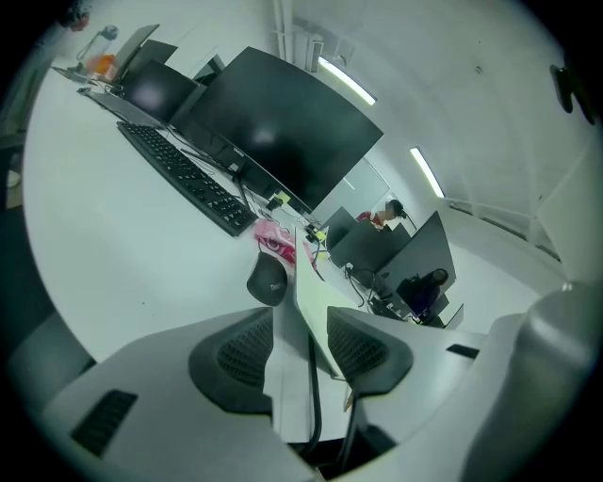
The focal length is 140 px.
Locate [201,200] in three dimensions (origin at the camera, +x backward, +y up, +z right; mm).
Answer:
(-213, 63, -171)

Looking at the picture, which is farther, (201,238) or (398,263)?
(398,263)

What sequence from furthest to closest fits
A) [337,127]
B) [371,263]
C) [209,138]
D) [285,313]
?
[371,263], [209,138], [337,127], [285,313]

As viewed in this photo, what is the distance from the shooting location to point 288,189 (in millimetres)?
442

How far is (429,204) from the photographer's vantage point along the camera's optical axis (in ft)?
10.957

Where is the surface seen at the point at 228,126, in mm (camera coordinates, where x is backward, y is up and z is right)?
(-383, 378, -245)

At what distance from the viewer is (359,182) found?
311.4 centimetres

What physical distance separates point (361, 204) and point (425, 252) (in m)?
3.036

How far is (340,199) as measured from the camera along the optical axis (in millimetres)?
3219

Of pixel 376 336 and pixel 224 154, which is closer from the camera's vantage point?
pixel 376 336

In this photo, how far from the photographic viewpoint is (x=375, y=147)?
285.2cm

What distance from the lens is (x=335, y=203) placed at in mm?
3246

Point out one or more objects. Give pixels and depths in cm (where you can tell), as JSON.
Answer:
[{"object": "black mouse", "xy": [269, 280], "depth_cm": 18.1}, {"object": "thin dark cable", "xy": [316, 396]}]

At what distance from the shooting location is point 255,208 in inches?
18.36

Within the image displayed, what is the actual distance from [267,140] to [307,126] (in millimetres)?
134

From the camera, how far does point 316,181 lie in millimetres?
428

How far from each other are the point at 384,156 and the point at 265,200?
3.664 m

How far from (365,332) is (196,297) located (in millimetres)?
139
